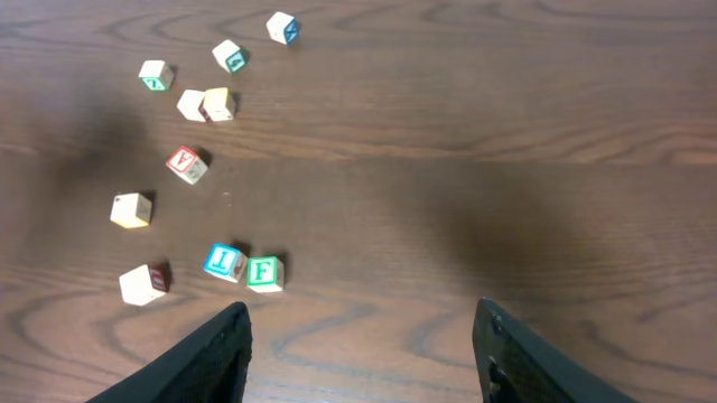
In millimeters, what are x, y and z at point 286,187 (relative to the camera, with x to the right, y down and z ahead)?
(-84, -15, 445)

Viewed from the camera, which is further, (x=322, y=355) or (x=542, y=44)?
(x=542, y=44)

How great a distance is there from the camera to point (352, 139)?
466 mm

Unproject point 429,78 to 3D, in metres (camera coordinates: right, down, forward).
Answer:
(0.102, -0.166, 0.496)

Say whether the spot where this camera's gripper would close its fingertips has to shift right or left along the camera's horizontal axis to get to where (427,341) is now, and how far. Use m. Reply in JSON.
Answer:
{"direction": "right", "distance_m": 0.072}

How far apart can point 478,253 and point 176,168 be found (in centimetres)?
36.4

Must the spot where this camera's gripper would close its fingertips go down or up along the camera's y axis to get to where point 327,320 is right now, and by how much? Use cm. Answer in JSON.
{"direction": "down", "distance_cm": 9.0}

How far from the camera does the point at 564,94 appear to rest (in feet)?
1.527

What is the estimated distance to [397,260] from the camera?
0.395 metres

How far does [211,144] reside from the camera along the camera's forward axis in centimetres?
48.2

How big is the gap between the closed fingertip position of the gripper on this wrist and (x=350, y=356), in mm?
290

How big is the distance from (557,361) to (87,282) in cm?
49.8

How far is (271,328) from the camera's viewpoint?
14.83 inches

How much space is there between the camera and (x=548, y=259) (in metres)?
0.380

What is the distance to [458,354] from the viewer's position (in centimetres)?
35.0

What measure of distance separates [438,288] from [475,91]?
26.7 cm

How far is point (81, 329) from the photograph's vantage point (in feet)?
1.294

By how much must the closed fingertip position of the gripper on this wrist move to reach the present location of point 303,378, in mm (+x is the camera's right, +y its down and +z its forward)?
(-51, 140, 259)

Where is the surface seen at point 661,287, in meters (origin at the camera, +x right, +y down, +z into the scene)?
(0.306, 0.087, 0.359)

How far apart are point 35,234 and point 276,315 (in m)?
0.333

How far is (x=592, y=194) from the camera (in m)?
0.406

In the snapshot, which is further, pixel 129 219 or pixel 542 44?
pixel 542 44

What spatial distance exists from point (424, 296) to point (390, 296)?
35 millimetres

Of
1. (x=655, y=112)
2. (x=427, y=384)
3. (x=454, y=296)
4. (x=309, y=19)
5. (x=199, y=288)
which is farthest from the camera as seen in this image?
(x=309, y=19)

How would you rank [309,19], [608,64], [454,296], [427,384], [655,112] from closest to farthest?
[427,384] → [454,296] → [655,112] → [608,64] → [309,19]

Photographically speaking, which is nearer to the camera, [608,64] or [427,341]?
[427,341]

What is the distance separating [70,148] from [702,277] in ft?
2.537
